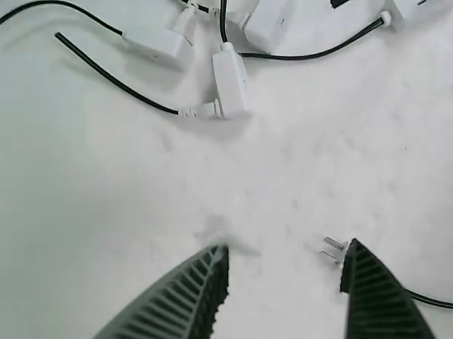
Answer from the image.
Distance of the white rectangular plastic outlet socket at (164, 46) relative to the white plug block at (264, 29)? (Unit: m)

0.071

